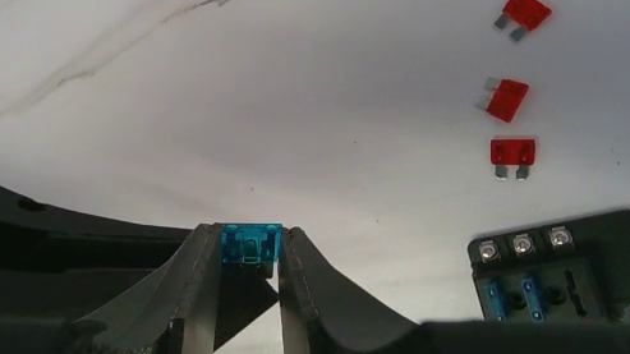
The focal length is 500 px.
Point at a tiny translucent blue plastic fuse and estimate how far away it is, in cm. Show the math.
Position in the image: (248, 243)
Endpoints: (251, 224), (251, 263)
Size in the image = 263 - 224 = 39 px
Actual size ≈ 1.1 cm
Distance = focal length × actual size / size in the image = 500 × 1.1 / 39 = 14.1 cm
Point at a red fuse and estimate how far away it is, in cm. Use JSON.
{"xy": [509, 151], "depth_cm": 23.5}
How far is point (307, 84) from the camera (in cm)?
29.6
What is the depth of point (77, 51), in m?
0.415
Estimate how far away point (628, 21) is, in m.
0.211
